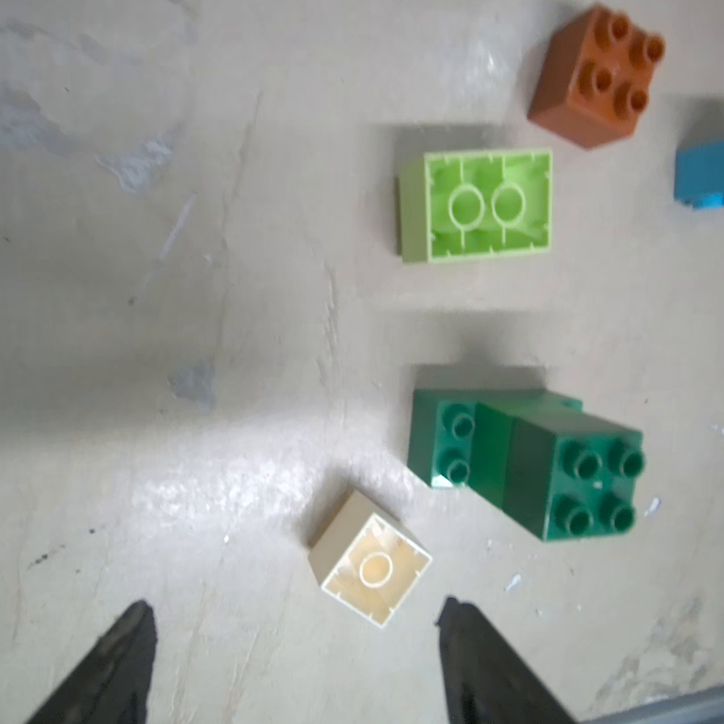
Query: Would at least one of these be false in the camera view: 'the upturned lime brick at column 478, row 205 is left of the gripper', 'the gripper is right of the upturned lime brick at column 478, row 205'?
Result: yes
Query: Should a hand pushing the upturned lime brick at column 478, row 205 toward the gripper rest on its right side, camera's view?
Result: yes
Query: Viewed upside down, would the upturned cream brick at column 370, row 572 look higher in the photo than the upturned lime brick at column 478, row 205?
Result: yes
